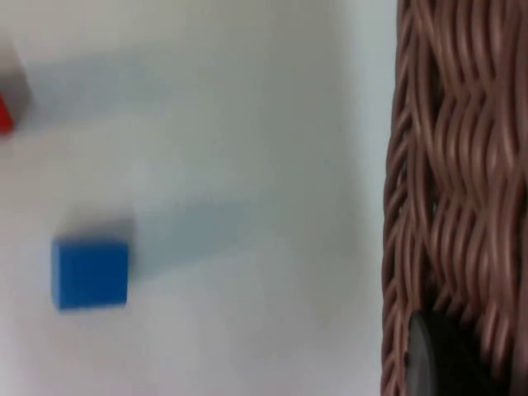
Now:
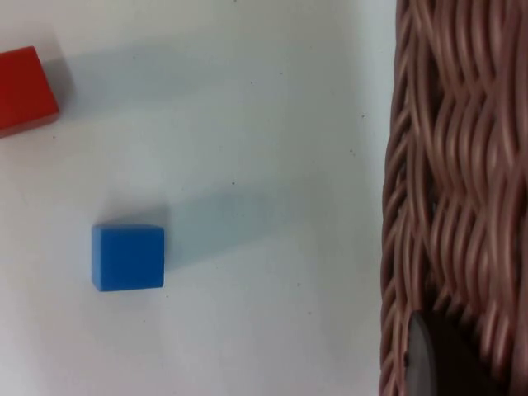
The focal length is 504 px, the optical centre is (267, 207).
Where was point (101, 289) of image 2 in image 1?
[60, 307]
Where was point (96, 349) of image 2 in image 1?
[58, 366]
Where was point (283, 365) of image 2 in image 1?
[252, 375]
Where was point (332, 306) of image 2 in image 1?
[301, 314]
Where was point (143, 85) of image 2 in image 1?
[105, 95]
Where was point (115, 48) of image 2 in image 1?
[75, 57]
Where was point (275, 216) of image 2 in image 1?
[243, 226]
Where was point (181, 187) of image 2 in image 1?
[145, 199]
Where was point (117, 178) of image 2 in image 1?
[78, 191]
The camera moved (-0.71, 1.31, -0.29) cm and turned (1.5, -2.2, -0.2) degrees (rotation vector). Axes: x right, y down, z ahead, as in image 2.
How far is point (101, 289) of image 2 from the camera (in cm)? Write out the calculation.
In image 1: (60, 307)
Lens distortion: small
Corrected for the turn = (60, 307) rotated by (-1.5, 2.2, 0.2) degrees = (81, 319)
Shift in y = 319 - 289 = 30 px
Pixels from centre = 319 - 207 = 112 px
Depth = (focal length * move down - pixels from centre * move ahead) / shift = (504 * 1.31 - 112 * (-0.29)) / 30 = (660.24 - (-32.48)) / 30 = 692.72 / 30 = 23.1 cm
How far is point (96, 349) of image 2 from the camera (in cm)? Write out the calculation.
In image 1: (58, 366)
Lens distortion: small
Corrected for the turn = (58, 366) rotated by (-1.5, 2.2, 0.2) degrees = (78, 377)
Shift in y = 377 - 349 = 28 px
Pixels from centre = 377 - 207 = 170 px
Depth = (focal length * move down - pixels from centre * move ahead) / shift = (504 * 1.31 - 170 * (-0.29)) / 28 = (660.24 - (-49.3)) / 28 = 709.54 / 28 = 25.3 cm
